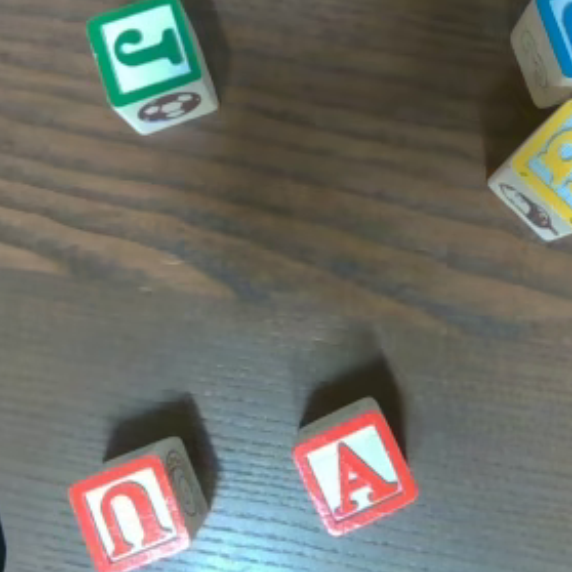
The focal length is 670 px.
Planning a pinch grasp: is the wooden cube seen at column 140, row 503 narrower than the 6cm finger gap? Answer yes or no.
yes
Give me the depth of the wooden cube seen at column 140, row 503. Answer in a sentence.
The distance between the camera and the wooden cube seen at column 140, row 503 comes out to 19.9cm.
